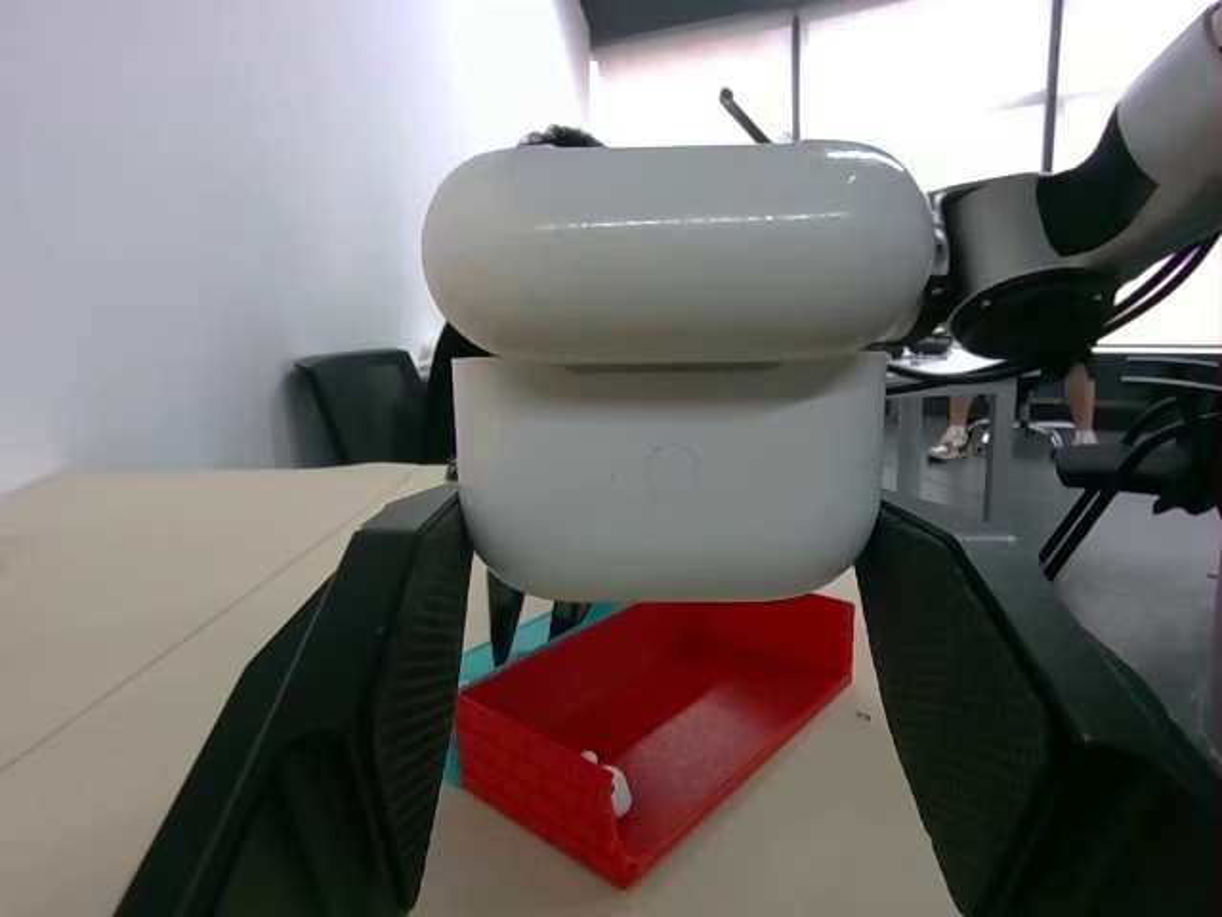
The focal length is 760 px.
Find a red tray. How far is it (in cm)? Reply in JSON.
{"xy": [684, 696], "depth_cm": 32.3}
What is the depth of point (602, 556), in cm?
8.9
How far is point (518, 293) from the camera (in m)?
0.073
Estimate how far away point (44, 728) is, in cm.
34.0
